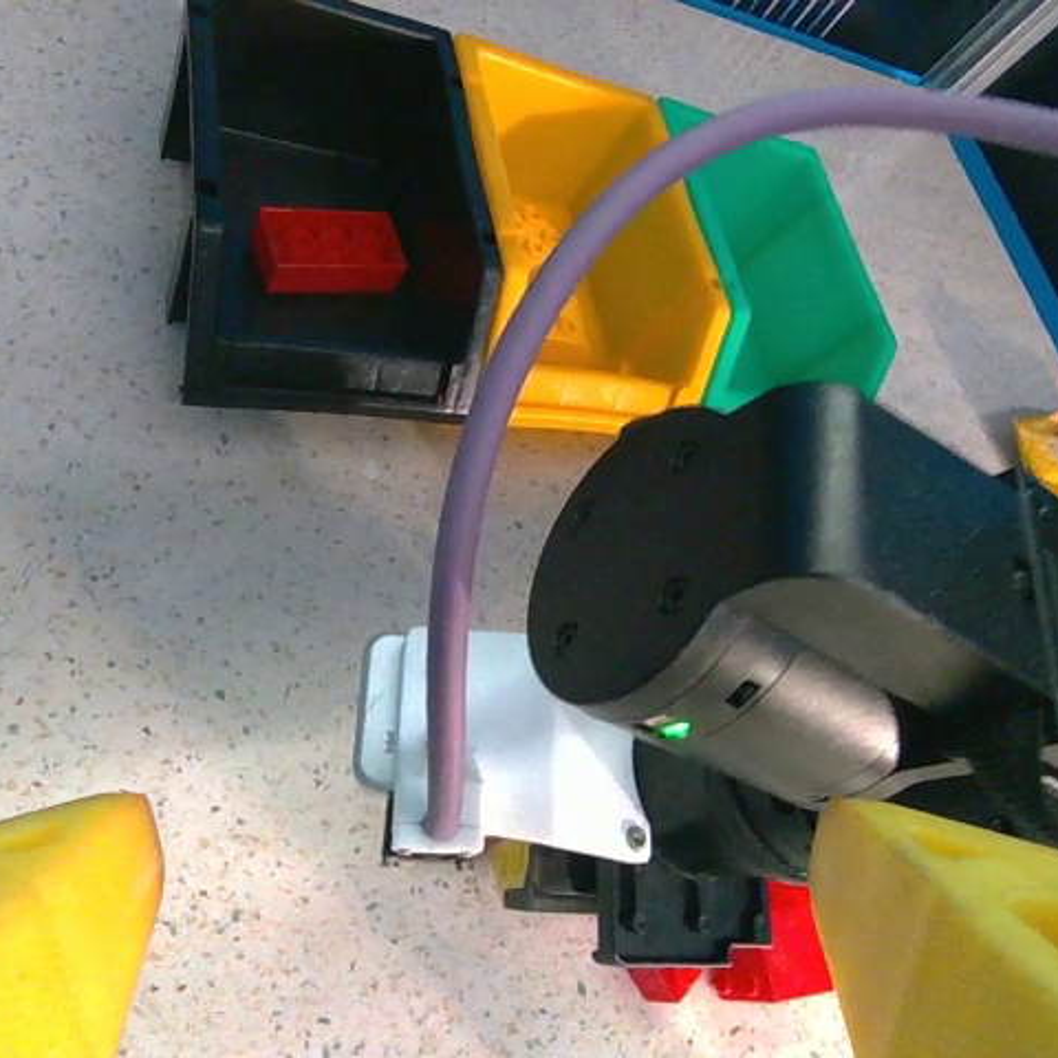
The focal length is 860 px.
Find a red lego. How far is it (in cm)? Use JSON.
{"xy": [311, 252], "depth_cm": 38.0}
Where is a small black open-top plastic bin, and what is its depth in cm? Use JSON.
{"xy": [322, 104], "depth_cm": 41.0}
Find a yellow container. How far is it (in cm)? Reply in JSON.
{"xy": [635, 340], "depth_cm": 45.0}
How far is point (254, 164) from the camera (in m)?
0.413
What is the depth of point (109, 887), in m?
0.082
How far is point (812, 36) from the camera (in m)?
0.785
